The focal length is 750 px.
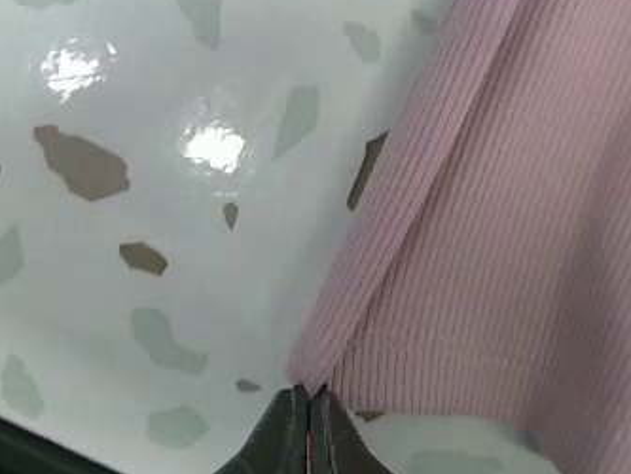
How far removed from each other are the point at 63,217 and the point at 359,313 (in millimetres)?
65

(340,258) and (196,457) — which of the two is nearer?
(340,258)

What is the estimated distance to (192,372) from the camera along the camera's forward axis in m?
0.16

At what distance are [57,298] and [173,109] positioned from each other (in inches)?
1.93

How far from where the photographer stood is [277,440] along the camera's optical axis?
4.31 inches

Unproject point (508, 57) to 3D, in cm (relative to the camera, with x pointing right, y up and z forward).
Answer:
(3.5, 3.2, 13.9)

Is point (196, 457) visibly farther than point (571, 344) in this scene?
Yes

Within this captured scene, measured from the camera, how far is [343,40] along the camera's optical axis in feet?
0.47

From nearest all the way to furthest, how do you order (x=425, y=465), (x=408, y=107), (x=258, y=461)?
(x=258, y=461) → (x=408, y=107) → (x=425, y=465)

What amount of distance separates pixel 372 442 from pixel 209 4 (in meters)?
0.10

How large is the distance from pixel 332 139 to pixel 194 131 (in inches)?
1.08

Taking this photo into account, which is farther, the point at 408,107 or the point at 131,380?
the point at 131,380

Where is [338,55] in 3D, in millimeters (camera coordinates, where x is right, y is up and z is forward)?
(4, 34, 144)

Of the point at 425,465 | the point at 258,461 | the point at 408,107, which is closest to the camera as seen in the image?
the point at 258,461

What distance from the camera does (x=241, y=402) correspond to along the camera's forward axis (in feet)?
0.54

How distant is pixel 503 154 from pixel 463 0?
28 millimetres

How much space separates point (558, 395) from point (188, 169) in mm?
88

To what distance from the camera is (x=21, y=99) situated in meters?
0.15

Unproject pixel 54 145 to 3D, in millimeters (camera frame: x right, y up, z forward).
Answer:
(-53, 18, 153)

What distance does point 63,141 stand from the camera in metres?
0.15

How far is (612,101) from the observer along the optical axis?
0.14 m

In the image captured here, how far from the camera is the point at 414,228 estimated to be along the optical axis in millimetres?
147

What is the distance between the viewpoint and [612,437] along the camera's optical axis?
14.4 centimetres
